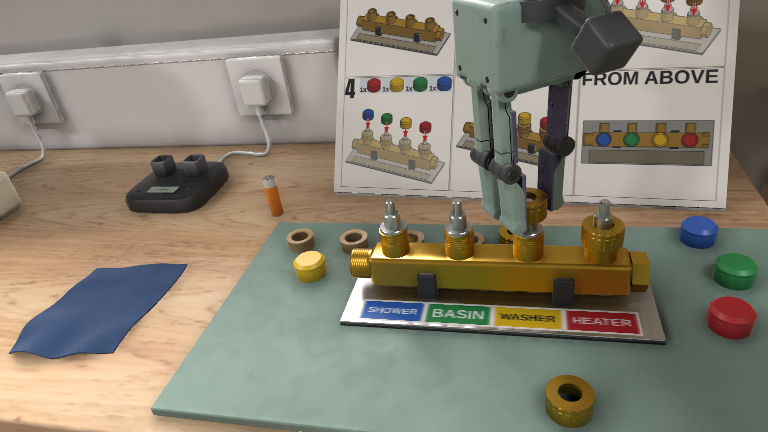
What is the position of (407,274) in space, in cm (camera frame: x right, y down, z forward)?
(2.0, 4.9, 46.9)

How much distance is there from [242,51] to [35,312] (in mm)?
418

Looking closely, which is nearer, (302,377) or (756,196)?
(302,377)

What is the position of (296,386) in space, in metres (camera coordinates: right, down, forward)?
(-0.065, 0.128, 0.415)

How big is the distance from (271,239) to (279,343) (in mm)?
165

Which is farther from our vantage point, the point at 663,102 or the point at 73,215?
the point at 73,215

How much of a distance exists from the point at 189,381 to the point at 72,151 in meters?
0.66

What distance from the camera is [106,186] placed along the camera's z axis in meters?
0.79

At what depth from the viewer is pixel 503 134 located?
366 millimetres

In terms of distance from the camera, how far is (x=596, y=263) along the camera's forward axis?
16.84 inches

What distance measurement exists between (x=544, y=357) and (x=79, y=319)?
42.5 centimetres

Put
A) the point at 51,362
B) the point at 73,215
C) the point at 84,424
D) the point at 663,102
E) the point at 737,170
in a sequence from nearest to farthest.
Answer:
the point at 84,424
the point at 51,362
the point at 663,102
the point at 737,170
the point at 73,215

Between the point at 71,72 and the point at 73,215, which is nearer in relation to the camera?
the point at 73,215

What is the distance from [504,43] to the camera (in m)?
0.33

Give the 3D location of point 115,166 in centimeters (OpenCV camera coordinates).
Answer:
(-41.1, -7.6, 84.9)

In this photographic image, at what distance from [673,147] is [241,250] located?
46.1cm

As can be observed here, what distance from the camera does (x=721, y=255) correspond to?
45.6cm

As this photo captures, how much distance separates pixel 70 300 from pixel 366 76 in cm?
40.0

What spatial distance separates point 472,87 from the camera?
1.244 feet

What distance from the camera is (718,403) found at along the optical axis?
358 mm

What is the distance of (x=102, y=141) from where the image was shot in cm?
90.5

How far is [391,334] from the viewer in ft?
1.48

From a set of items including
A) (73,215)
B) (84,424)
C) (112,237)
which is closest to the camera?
(84,424)
